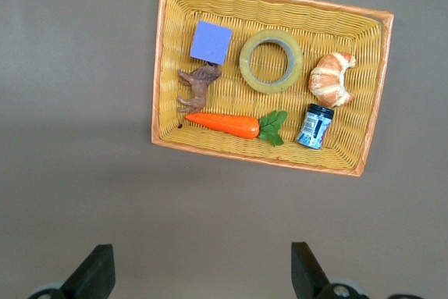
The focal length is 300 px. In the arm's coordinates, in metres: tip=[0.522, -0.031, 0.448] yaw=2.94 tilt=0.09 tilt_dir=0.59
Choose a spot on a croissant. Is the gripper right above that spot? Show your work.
Croissant: at (326, 85)
Spot straight below the gripper: (229, 129)
Gap right in the image ≈ 0.174 m
Gap up in the image ≈ 0.082 m
Image right, in the arm's axes = (cos(yaw), sin(yaw)) = (cos(2.94), sin(2.94)) = (-0.980, 0.200)
Image up, in the arm's axes = (-sin(yaw), cos(yaw)) = (-0.200, -0.980)
Move = gap right · image right + gap up · image up = 0.174 · (-0.980, 0.200) + 0.082 · (-0.200, -0.980) = (-0.187, -0.046) m
Target = tip + move = (0.522, -0.031) + (-0.187, -0.046) = (0.335, -0.077) m
Distance to move = √((-0.187)² + (-0.046)²) = 0.193 m
Lined up (within 0.02 m)? 0.193 ≥ 0.02, so no
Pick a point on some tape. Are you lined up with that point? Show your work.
Tape: at (269, 35)
Spot straight below the gripper: (229, 129)
Gap right in the image ≈ 0.073 m
Gap up in the image ≈ 0.169 m
Image right, in the arm's axes = (cos(yaw), sin(yaw)) = (cos(2.94), sin(2.94)) = (-0.980, 0.200)
Image up, in the arm's axes = (-sin(yaw), cos(yaw)) = (-0.200, -0.980)
Move = gap right · image right + gap up · image up = 0.073 · (-0.980, 0.200) + 0.169 · (-0.200, -0.980) = (-0.105, -0.151) m
Target = tip + move = (0.522, -0.031) + (-0.105, -0.151) = (0.417, -0.182) m
Distance to move = √((-0.105)² + (-0.151)²) = 0.184 m
Lined up (within 0.02 m)? 0.184 ≥ 0.02, so no
